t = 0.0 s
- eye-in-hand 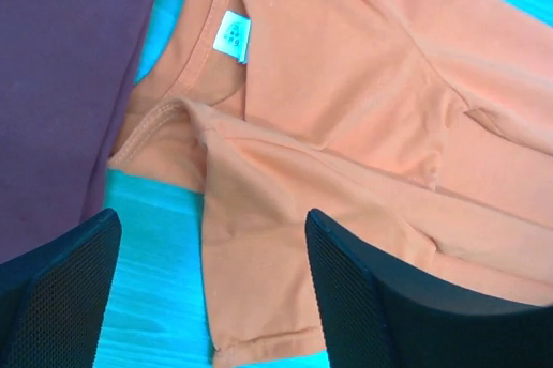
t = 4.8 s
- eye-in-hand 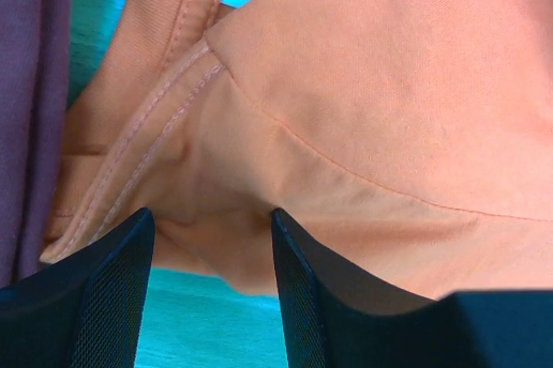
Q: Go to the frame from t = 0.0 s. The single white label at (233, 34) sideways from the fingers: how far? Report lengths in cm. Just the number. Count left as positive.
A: -1.0
